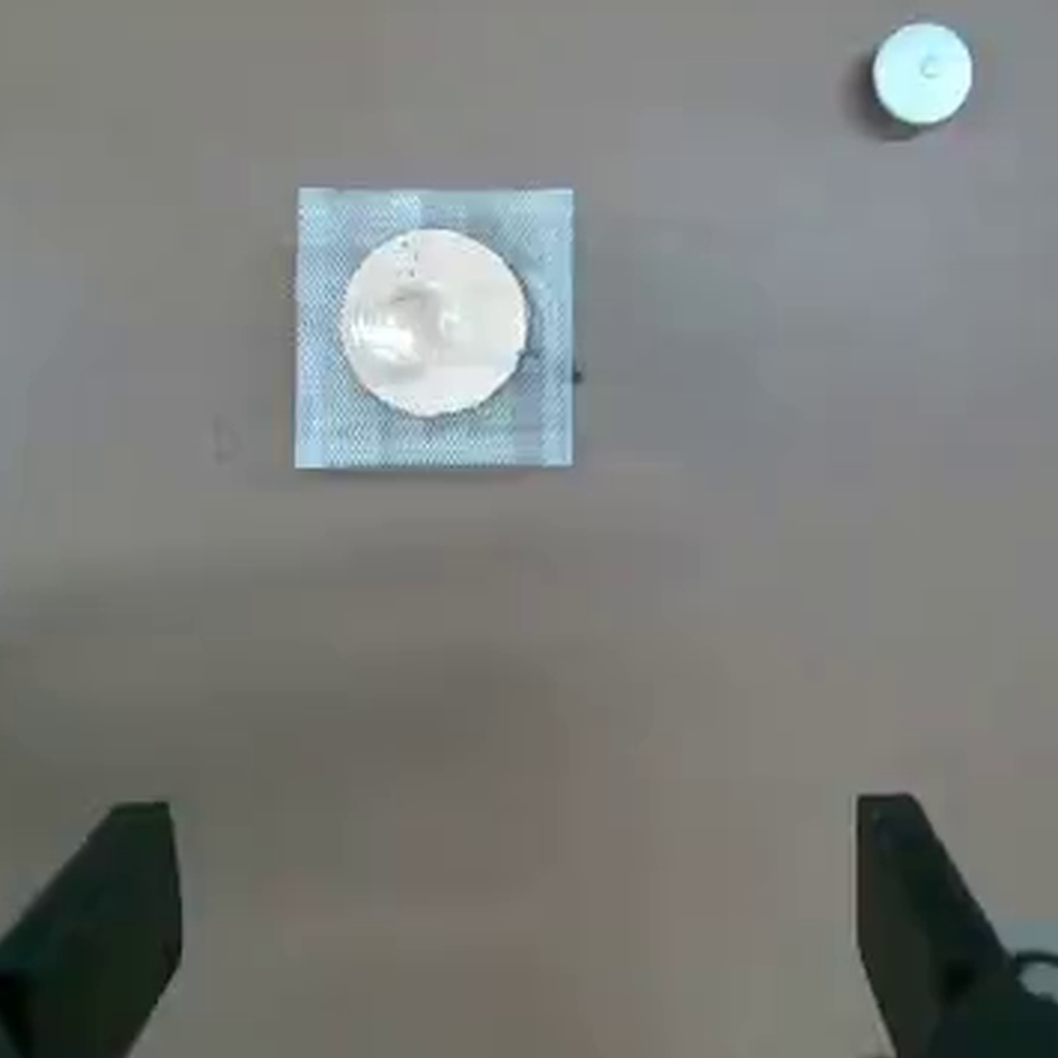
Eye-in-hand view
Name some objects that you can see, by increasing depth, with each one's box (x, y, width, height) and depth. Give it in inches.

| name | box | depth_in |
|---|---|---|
| white round cap | [340, 229, 188, 188] | 20.2 |
| white round cap | [873, 24, 102, 104] | 23.7 |

